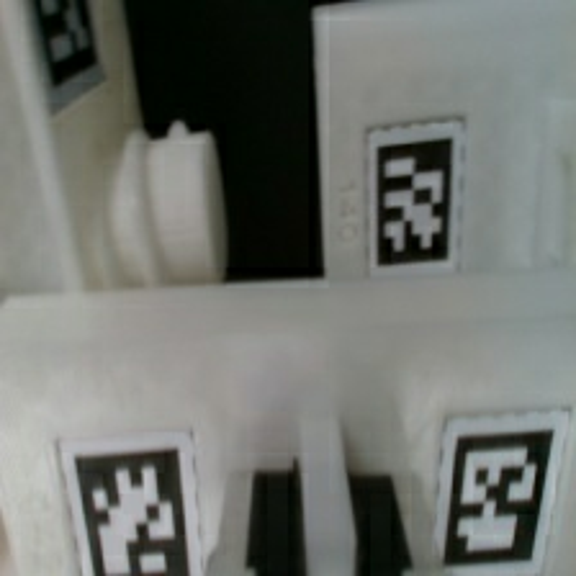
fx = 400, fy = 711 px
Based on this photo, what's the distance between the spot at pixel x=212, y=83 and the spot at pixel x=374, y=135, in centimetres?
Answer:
4.6 cm
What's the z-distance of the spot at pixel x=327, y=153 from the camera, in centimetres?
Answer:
10.8 cm
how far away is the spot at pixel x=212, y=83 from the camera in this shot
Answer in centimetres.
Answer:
11.6 cm
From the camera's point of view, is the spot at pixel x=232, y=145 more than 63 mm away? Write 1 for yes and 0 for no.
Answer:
1
